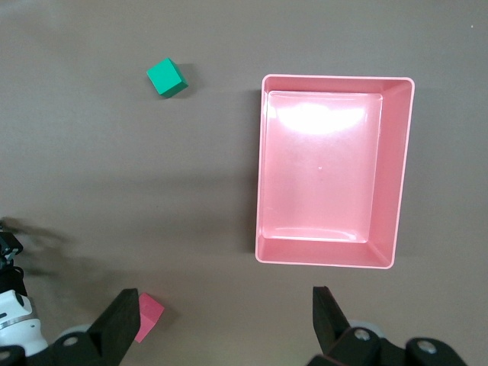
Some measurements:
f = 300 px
Q: Tell me if the green cube would slide into a 0.073m opening without touching the sides. Reply YES or NO.
A: YES
Q: What distance is there between the green cube at x=168, y=80 and the pink bin at x=334, y=131? Tell me briefly.
A: The straight-line distance between the green cube at x=168, y=80 and the pink bin at x=334, y=131 is 0.327m.
